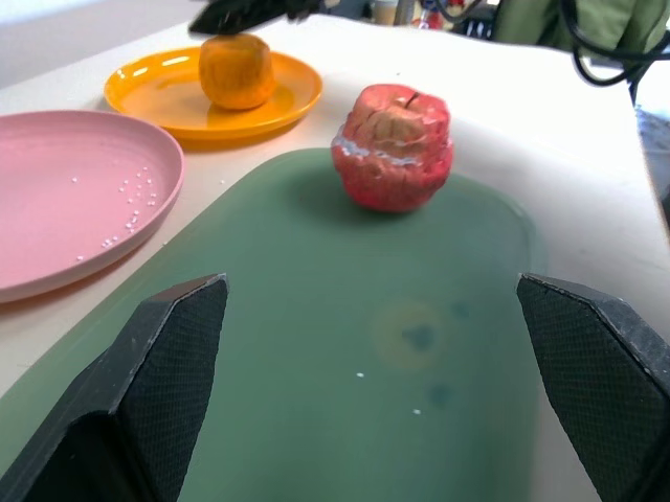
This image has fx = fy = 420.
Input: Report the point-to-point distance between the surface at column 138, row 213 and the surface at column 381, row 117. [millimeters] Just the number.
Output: 164
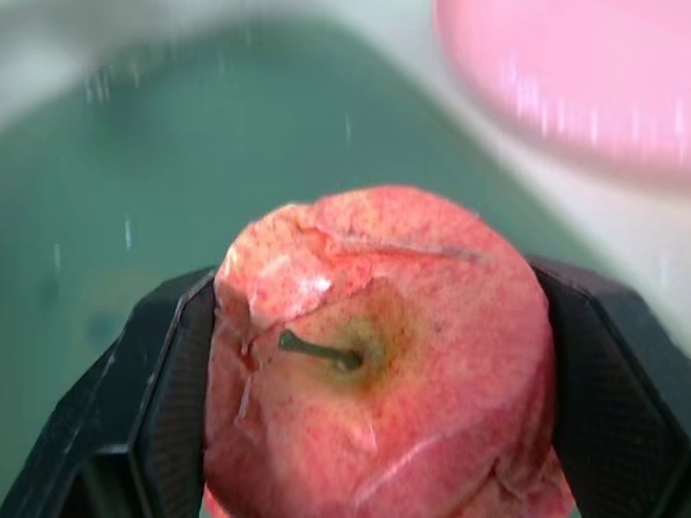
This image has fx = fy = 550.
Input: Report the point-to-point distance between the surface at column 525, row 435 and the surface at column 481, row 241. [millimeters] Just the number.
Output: 29
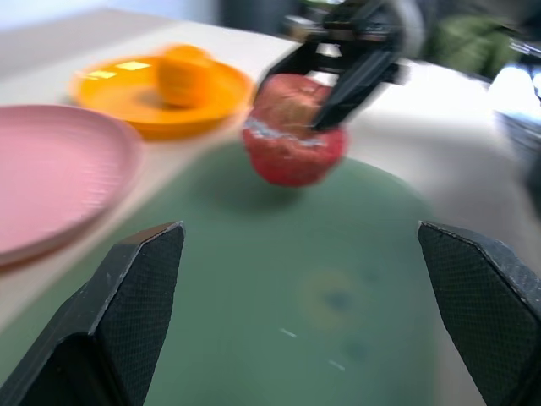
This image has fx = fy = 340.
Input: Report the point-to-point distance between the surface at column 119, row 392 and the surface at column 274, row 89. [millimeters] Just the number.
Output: 212
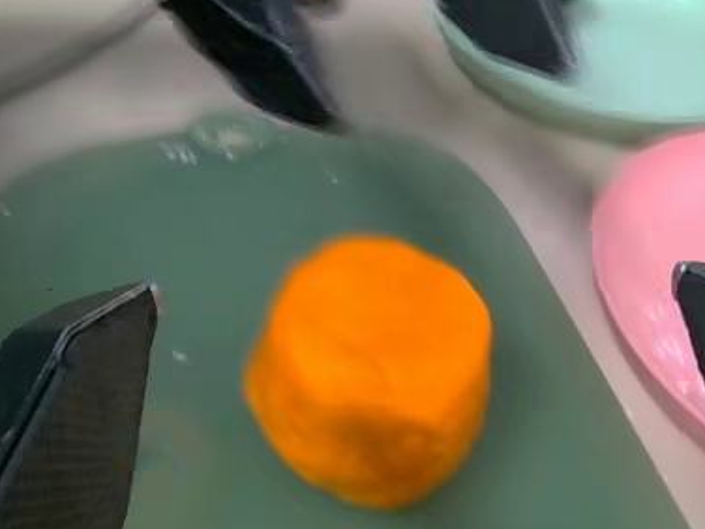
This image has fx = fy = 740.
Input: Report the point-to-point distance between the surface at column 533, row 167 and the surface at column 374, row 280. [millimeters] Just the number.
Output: 166
